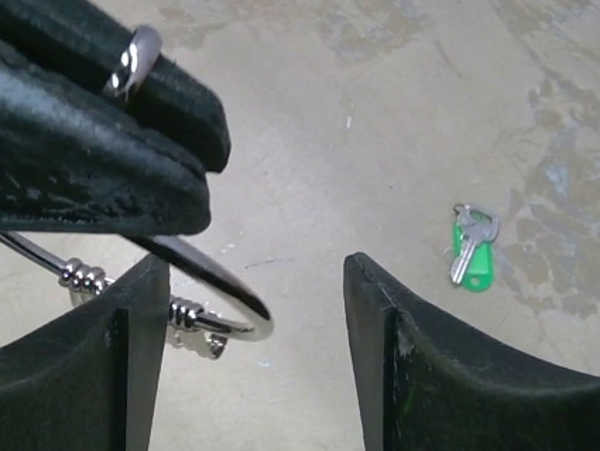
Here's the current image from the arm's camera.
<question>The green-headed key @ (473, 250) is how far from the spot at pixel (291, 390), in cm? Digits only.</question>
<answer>13.9</answer>
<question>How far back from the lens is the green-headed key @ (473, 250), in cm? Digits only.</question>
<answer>34.6</answer>
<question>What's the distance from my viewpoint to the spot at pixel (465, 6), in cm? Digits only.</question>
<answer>41.8</answer>
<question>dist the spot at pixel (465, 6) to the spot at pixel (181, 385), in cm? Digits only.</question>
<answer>33.5</answer>
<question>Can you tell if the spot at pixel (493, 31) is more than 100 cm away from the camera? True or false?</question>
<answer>false</answer>
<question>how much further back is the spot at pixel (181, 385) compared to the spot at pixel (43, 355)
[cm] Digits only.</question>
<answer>23.1</answer>
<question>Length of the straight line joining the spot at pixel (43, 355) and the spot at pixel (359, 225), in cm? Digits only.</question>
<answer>28.1</answer>
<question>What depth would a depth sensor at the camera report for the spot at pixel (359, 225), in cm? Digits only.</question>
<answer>34.9</answer>
